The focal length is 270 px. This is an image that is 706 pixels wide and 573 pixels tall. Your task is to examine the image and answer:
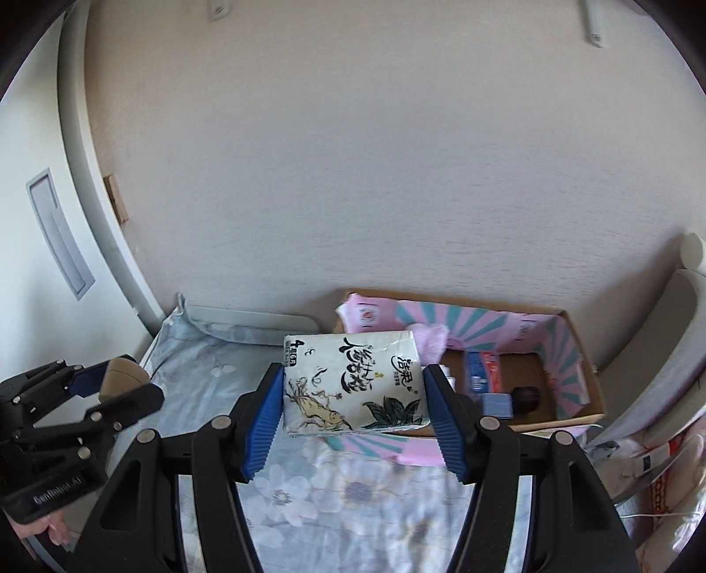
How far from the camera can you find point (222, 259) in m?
0.32

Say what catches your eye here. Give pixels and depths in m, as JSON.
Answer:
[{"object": "white tissue pack", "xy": [353, 384], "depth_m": 0.102}]

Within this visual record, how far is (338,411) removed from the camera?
9.7 cm

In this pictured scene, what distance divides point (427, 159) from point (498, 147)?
74mm

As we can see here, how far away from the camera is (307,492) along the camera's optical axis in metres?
0.26

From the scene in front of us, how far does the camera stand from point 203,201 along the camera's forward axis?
0.28 m

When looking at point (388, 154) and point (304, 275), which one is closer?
point (388, 154)

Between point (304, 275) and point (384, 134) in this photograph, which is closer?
point (384, 134)

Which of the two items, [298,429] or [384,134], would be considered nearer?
[298,429]

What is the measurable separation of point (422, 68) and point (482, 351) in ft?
1.19

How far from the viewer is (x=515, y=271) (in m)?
0.28

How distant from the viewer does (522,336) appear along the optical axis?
0.33m

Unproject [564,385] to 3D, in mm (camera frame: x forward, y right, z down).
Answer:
(279, 305, 133)

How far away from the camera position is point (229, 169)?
25.1 centimetres

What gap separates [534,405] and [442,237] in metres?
0.26

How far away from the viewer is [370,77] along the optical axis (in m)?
0.18

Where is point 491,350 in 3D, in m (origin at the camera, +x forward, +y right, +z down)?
(0.351, 0.207, 0.084)

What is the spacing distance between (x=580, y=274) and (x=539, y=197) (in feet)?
0.41
